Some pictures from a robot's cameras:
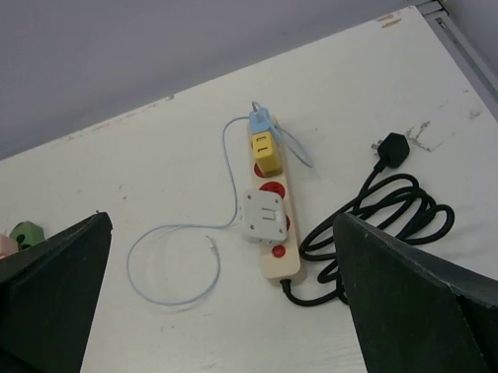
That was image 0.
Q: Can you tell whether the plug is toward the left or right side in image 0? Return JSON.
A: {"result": "right"}
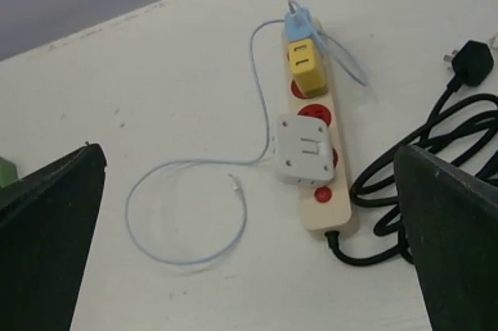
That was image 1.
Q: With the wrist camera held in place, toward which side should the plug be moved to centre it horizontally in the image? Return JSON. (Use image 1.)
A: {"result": "left"}
